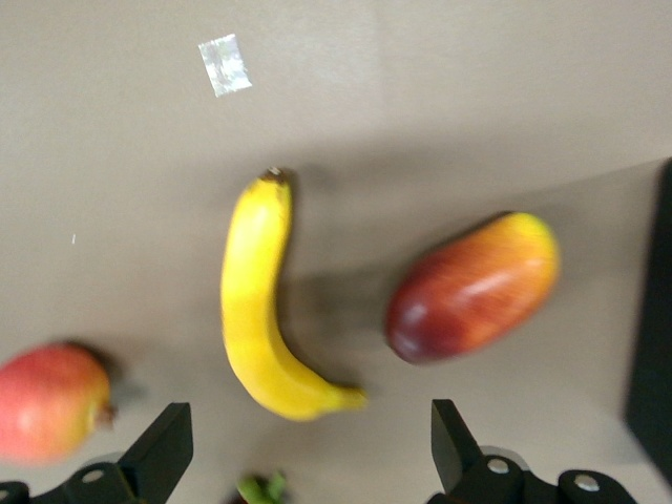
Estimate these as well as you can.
Query: Which is closer to the tips of the gripper's fingers, the red-orange round fruit @ 47,402 or the banana?
Result: banana
Query: Look at the red-orange round fruit @ 47,402: is the oblong red-yellow mango-like fruit @ 471,287 to its left or its right in the photo?
Result: right
Query: Which vertical direction in the frame gets the oblong red-yellow mango-like fruit @ 471,287 over to the red-orange round fruit @ 47,402?
Result: down
Query: After the gripper moves 4 centimetres in its pointing direction, are the fingertips beyond the point level with the oblong red-yellow mango-like fruit @ 471,287? Return a boolean.
Result: false
